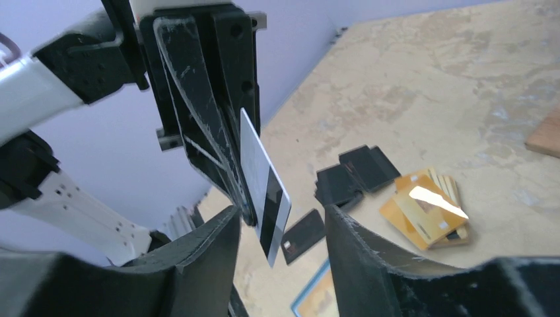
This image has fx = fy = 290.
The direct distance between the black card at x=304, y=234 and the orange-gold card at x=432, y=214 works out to 0.211 meters.
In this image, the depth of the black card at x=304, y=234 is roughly 0.484 meters.
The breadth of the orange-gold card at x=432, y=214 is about 0.080 meters.
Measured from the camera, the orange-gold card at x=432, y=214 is 0.344 meters away.
